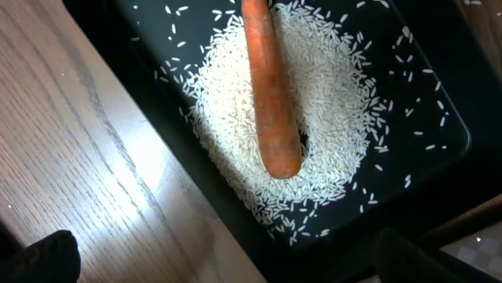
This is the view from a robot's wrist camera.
How far do the arm's fingertips sit from the carrot at [276, 123]? Write numbers in words.
twelve centimetres
What lateral offset do the fingertips have to make up to be aligned with the black tray at [464, 173]? Write numbers in words.
right by seventeen centimetres
Question for the scene: gripper goes 7 centimetres ahead in its facing direction — is the black tray at [464, 173] still beyond it?
yes
